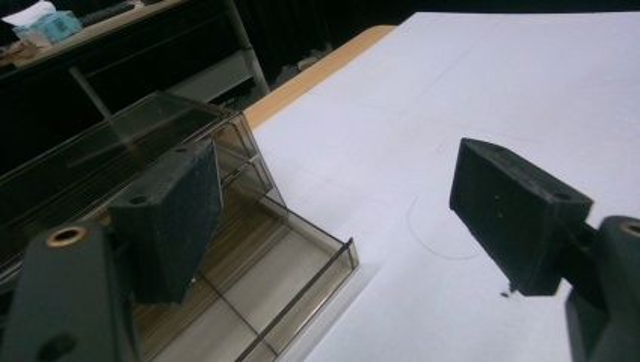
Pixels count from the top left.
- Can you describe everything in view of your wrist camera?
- Two black gripper fingers reach in from the left and right over a table covered with white paper. A smoky see-through plastic box with compartments sits on the left, and there are faint pencil marks on the paper. In the dark background is another table with a tissue box on it.
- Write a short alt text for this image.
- An open robot gripper above a paper-covered table beside a tinted transparent plastic organizer.
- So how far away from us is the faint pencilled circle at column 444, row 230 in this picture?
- 23.0cm.
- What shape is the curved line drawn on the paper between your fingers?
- Part of a circle
